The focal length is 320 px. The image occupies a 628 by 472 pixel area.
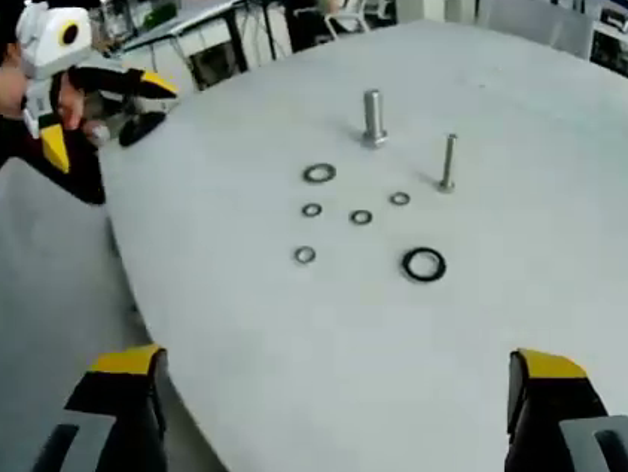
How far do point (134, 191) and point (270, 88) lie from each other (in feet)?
1.083

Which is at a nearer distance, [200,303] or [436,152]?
[200,303]

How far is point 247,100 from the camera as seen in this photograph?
54.0 cm

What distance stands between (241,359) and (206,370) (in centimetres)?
2.9

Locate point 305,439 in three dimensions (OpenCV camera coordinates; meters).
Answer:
(-0.006, 0.126, 0.167)

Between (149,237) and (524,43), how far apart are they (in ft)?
3.478

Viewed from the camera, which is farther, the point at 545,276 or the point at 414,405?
the point at 545,276

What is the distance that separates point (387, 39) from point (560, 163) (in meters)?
0.639

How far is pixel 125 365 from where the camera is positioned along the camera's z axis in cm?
8.1

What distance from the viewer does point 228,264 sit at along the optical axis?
276 millimetres

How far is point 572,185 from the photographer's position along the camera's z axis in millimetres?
264

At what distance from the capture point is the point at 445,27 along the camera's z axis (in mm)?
820

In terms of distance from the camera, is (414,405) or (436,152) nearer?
(414,405)

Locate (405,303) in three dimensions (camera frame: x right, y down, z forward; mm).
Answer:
(66, 49, 221)

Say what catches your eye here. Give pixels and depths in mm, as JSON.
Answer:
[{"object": "bolts", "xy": [375, 116], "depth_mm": 339}]

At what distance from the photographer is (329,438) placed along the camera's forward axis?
0.165 metres

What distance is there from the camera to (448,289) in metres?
0.220

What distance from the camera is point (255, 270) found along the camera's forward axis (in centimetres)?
26.6
